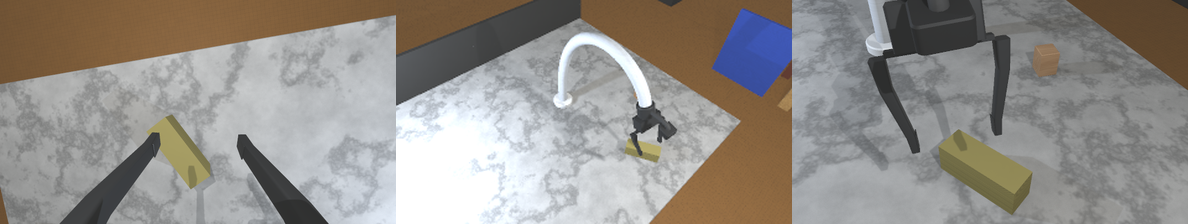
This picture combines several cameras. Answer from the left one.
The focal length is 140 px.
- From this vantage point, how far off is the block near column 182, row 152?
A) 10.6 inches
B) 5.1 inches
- A
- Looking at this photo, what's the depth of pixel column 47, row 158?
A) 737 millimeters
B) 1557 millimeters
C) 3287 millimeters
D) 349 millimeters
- D
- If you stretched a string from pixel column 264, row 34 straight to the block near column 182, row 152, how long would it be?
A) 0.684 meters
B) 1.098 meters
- B
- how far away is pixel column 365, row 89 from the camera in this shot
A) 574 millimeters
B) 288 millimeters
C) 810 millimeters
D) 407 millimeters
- B
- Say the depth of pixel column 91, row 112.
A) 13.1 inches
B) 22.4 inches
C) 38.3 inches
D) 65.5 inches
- A
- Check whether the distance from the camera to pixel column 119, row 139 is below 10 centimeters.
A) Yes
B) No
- B
